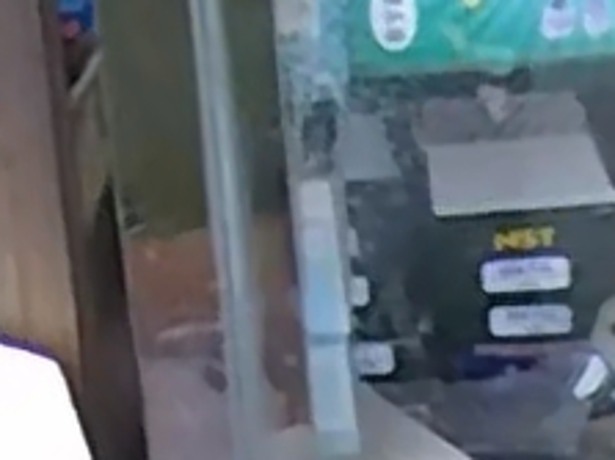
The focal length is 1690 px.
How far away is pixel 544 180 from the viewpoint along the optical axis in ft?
2.81

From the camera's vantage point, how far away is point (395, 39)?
1.714 feet

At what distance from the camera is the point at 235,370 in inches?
21.12

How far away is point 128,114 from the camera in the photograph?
0.50 metres

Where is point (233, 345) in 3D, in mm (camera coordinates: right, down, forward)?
(-23, 36, 527)

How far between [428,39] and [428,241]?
1.180 ft

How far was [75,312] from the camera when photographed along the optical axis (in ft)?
1.68

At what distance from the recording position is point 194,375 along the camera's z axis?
0.54m

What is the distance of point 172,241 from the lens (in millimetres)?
505

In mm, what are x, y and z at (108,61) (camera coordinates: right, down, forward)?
(-58, -49, 488)

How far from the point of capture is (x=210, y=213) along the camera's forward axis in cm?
50.0

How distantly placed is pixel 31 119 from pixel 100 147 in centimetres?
2.3

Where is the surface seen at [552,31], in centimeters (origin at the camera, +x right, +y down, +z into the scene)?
(7.5, -6.1, 51.9)

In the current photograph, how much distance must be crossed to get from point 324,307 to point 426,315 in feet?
1.18

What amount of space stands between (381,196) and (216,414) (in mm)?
313

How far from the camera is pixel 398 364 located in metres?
0.92

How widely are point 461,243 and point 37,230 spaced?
416 millimetres

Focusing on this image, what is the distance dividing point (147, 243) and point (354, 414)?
0.410ft
